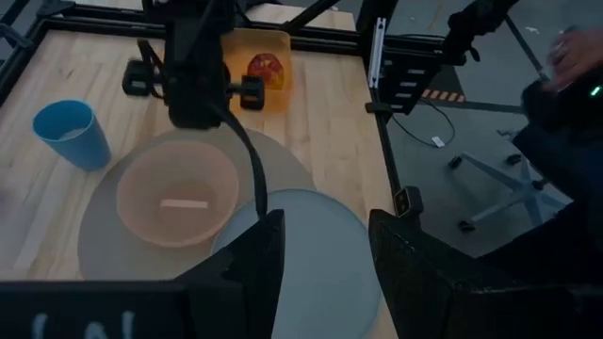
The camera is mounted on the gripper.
Prompt: How far does the surface at 63,125 lie from the point of view of this shot? Tell me briefly.
Response: 47.6 cm, roughly.

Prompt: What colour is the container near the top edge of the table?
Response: Orange-yellow

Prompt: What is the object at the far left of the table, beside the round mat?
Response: A cup

Prompt: Given the surface at 64,91 and the translucent pink bowl seen at 177,194, return the one closer to the camera. Reply in plain English.
Response: The translucent pink bowl seen at 177,194, by the look of it.

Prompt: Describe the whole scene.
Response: A light wooden table holds a blue cup, a pinkish bowl on a round grey mat, a pale round plate or mat, and an orange-yellow container with something red in it. Black robot parts and a dark metal frame surround the table, with gripper fingers at the bottom of the view. To the right are a grey floor, the wheeled base of a chair and part of a person.

Prompt: Which one is more distant from the lens: the surface at 82,250 or the surface at 375,94? Answer in a sentence.
Response: The more distant is the surface at 375,94.

